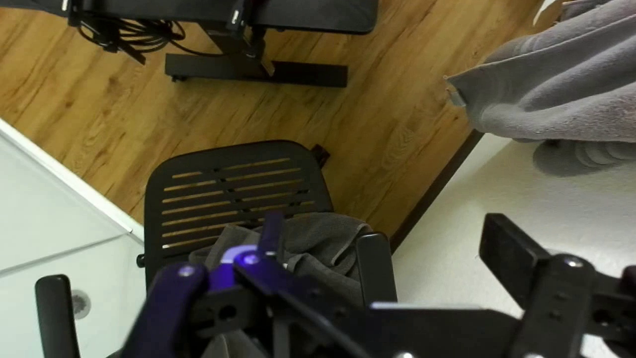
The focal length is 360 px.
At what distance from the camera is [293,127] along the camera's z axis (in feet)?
4.373

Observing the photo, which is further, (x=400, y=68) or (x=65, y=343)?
(x=400, y=68)

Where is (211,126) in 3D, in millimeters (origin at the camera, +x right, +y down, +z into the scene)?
(-392, -200, 1343)

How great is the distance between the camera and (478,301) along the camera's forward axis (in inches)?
25.97

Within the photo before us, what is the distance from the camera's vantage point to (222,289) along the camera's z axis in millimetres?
111

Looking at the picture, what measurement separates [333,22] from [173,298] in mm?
520

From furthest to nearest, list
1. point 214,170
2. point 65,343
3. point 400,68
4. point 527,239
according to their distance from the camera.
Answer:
1. point 400,68
2. point 214,170
3. point 65,343
4. point 527,239

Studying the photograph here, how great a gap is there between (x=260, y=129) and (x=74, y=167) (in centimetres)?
71.4

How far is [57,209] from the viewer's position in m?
1.243

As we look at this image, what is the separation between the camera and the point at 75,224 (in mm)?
1222

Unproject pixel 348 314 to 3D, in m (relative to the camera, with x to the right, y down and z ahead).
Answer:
(0.007, 0.031, 0.085)

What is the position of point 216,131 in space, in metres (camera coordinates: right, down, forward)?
(-0.372, -0.183, 1.344)

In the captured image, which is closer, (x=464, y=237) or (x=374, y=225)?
(x=464, y=237)

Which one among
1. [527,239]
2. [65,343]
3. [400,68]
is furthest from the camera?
[400,68]

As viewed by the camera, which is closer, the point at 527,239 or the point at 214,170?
the point at 527,239

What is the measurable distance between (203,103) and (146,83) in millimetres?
224

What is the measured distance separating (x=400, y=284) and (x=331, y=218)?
0.433 m

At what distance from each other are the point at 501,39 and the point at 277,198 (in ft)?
3.363

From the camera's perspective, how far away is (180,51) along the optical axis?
1.319 m

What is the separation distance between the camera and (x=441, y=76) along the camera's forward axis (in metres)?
1.300

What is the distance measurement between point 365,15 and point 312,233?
44.1 cm

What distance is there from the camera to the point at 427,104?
4.289 ft

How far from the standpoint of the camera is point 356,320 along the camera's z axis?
82mm
